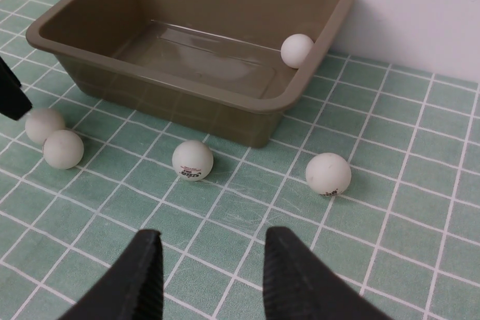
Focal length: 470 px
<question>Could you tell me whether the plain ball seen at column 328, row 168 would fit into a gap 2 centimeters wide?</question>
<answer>No.</answer>
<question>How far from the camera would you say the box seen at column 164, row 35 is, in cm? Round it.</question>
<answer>I'd say 64 centimeters.</answer>
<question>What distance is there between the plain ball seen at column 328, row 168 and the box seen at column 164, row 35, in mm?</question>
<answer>About 323 millimeters apart.</answer>
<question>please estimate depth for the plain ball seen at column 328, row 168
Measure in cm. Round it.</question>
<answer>Maybe 42 centimeters.</answer>
